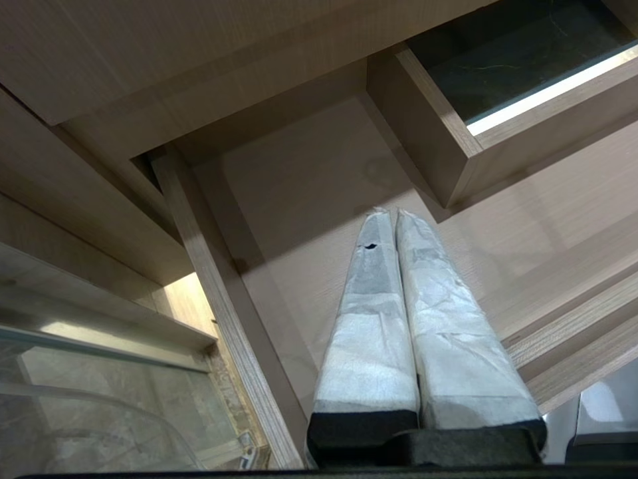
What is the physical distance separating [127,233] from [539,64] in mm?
619

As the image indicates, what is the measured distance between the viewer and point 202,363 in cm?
65.9

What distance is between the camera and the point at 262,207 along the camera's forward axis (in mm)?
536

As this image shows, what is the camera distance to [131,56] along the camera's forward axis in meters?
0.28

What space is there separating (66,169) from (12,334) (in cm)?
12.9

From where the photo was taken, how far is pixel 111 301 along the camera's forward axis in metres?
0.43

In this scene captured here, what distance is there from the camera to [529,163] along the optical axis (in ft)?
1.67

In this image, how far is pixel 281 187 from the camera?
545mm

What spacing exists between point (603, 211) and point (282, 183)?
39.5cm

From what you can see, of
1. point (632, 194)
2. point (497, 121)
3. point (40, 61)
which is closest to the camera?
point (40, 61)

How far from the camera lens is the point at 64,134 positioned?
1.045 feet

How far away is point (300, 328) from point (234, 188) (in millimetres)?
195

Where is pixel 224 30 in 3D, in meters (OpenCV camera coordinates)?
(-0.062, -0.138, 0.292)

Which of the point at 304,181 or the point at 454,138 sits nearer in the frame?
the point at 454,138

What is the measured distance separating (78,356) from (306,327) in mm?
215

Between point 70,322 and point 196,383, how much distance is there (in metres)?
0.24

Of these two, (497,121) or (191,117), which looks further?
(497,121)

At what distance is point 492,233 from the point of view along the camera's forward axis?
0.50 meters

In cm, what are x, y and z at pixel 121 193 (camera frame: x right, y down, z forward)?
(-16.8, -3.9, 38.5)

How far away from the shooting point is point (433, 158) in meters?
0.48

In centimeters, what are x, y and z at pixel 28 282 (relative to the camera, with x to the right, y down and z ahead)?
(-22.5, 3.4, 35.3)

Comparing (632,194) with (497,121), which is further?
(497,121)

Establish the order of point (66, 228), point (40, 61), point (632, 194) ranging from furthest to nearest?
1. point (632, 194)
2. point (66, 228)
3. point (40, 61)
